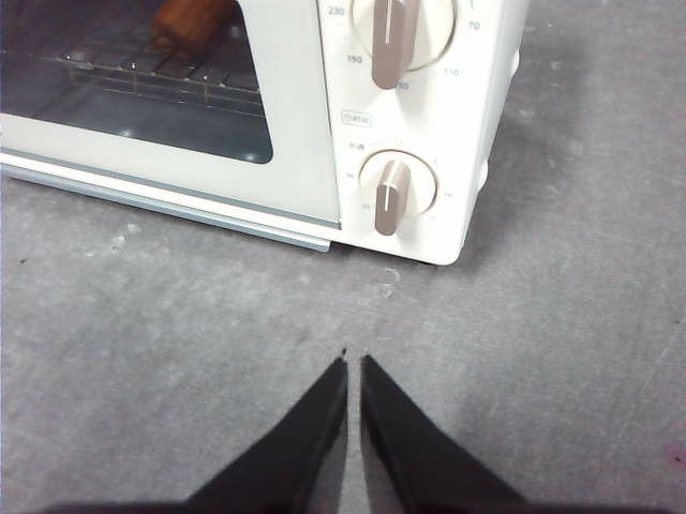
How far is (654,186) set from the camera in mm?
326

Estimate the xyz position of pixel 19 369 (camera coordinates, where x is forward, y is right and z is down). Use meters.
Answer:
(0.256, -0.175, 0.061)

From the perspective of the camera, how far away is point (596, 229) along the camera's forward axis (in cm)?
30.3

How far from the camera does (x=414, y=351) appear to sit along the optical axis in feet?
0.832

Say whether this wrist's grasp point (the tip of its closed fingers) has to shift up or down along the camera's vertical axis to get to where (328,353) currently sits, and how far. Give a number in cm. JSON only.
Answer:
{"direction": "down", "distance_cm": 2.3}

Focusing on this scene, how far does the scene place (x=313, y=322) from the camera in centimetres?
26.8

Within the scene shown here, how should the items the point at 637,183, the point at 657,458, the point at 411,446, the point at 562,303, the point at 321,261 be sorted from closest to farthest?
the point at 411,446, the point at 657,458, the point at 562,303, the point at 321,261, the point at 637,183

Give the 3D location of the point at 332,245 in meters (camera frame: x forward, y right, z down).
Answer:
(0.306, -0.012, -0.006)

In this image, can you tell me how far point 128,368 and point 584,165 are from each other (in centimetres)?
32.0

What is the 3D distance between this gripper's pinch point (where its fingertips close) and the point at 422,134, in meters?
0.113

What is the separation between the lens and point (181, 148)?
0.268 metres

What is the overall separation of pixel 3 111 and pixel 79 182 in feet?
0.194

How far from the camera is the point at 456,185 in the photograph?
0.214 metres

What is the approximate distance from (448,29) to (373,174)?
0.241 feet

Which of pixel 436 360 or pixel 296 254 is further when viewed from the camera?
pixel 296 254

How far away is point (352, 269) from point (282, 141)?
92 mm

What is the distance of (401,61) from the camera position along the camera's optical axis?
0.162m

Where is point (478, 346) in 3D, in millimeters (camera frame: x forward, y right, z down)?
(254, 67, 48)

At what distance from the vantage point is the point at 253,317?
27.3 cm

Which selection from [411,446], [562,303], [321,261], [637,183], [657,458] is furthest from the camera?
[637,183]

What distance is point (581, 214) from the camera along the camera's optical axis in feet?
1.025

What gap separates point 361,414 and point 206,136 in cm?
19.4

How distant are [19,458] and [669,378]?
312 mm

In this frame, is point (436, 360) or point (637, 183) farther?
point (637, 183)

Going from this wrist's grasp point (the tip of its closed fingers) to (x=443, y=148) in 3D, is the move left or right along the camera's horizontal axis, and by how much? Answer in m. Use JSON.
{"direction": "right", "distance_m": 0.037}

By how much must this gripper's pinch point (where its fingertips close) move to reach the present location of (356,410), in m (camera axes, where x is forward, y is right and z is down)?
(0.111, 0.001, 0.046)

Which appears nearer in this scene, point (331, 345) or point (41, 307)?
point (331, 345)
